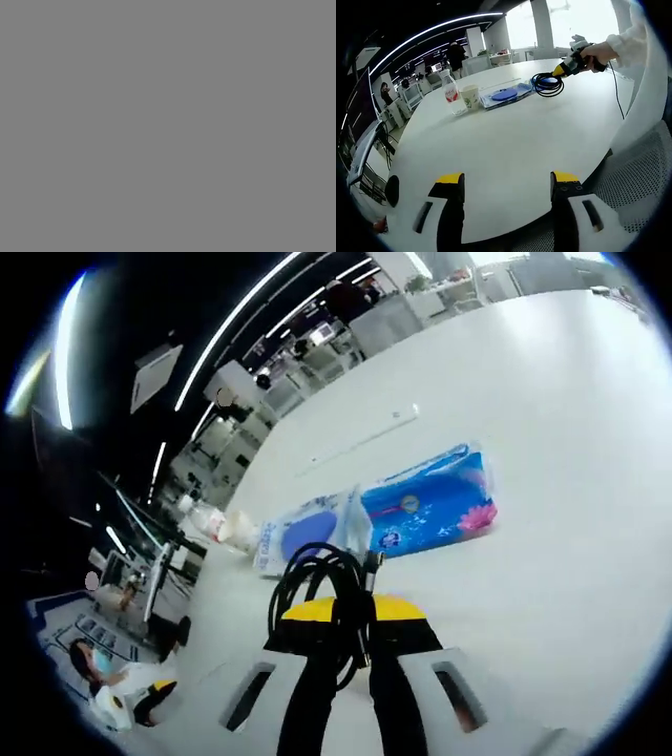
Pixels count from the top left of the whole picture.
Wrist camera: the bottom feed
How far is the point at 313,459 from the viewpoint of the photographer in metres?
0.481

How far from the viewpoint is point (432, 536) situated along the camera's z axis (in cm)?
19.0

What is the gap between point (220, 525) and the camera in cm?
36.7

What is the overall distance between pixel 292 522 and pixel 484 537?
0.286m

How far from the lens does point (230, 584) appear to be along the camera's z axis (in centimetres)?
40.3

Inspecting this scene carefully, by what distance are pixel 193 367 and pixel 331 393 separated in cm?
450.1

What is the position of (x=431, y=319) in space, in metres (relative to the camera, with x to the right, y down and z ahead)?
(1.276, -2.738, 2.434)

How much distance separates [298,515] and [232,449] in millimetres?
4618

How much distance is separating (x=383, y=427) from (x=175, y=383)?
4.895 m

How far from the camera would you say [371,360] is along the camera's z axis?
735 mm

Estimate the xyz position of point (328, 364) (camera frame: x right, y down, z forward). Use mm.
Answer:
(-253, -1662, 2411)

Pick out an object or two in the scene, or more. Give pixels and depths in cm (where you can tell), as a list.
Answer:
- coiled black cable [314, 578]
- long white strip [357, 440]: 40.5 cm
- white table [546, 463]
- blue tissue pack [426, 504]: 21.1 cm
- blue lid [310, 533]: 30.5 cm

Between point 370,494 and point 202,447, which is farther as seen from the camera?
point 202,447

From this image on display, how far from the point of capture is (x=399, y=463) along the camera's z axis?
0.293 metres

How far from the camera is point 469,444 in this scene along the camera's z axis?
231 mm

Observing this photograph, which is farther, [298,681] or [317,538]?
[317,538]

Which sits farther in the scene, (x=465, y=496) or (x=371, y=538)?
(x=371, y=538)

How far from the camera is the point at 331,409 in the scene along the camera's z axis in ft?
2.073
